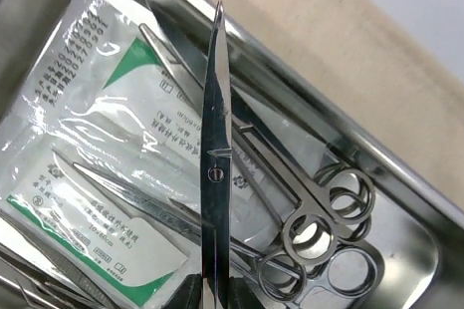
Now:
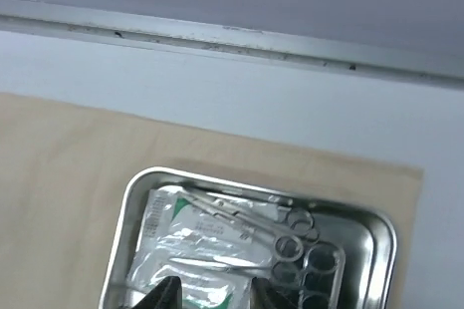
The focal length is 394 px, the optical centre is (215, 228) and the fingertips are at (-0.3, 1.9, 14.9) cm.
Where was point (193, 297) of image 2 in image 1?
[97, 255]
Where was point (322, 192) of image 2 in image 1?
[414, 161]
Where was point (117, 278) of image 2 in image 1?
out of view
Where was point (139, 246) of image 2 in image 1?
[15, 110]
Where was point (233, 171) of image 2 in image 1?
[277, 35]
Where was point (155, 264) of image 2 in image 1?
[39, 164]
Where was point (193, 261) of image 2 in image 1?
[124, 190]
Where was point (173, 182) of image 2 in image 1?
out of view
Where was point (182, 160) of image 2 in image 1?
out of view
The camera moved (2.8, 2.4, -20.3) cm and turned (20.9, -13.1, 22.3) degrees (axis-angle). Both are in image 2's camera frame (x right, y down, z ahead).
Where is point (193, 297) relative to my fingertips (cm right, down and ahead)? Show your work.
Match in image 1: (97, 255)
Lens distortion: small
Corrected for the turn = (97, 255) rotated by (-20.9, 13.1, -22.3) degrees = (231, 433)
Shift in y = 433 - 297 = 136 px
Pixels from centre = 433 - 228 = 205 px
Depth = (focal length * move down - pixels from centre * move ahead) / shift = (394 * 2.4 - 205 * (-20.3)) / 136 = (945.6 - (-4161.5)) / 136 = 5107.1 / 136 = 37.6 cm
Right of the camera = (x - centre x) * depth / focal length = (193 - 215) * 37.6 / 394 = -2.1 cm
Down from the camera = (y - centre y) * depth / focal length = (297 - 228) * 37.6 / 394 = 6.6 cm
From the fingertips = (right, down, depth) - fingertips = (-2.1, 6.6, 37.6) - (-0.3, 1.9, 14.9) = (-1.8, 4.7, 22.7) cm
If I closed now, would that point be between the fingertips? no
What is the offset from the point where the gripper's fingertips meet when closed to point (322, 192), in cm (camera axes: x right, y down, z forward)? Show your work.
Match in image 1: (414, 161)
Lens distortion: small
Corrected for the turn = (414, 161) rotated by (-20.9, 13.1, -22.3) degrees = (514, 206)
Shift in x = 514 - 322 = 192 px
Pixels from centre = 514 - 215 = 299 px
Depth = (focal length * move right - pixels from centre * move ahead) / shift = (394 * 2.8 - 299 * (-20.3)) / 192 = (1103.2 - (-6069.7)) / 192 = 7172.9 / 192 = 37.4 cm
Right of the camera = (x - centre x) * depth / focal length = (322 - 215) * 37.4 / 394 = 10.2 cm
Down from the camera = (y - centre y) * depth / focal length = (192 - 228) * 37.4 / 394 = -3.4 cm
From the fingertips = (right, down, depth) - fingertips = (10.2, -3.4, 37.4) - (-0.3, 1.9, 14.9) = (10.5, -5.3, 22.5) cm
If I closed now, would that point be between the fingertips? no
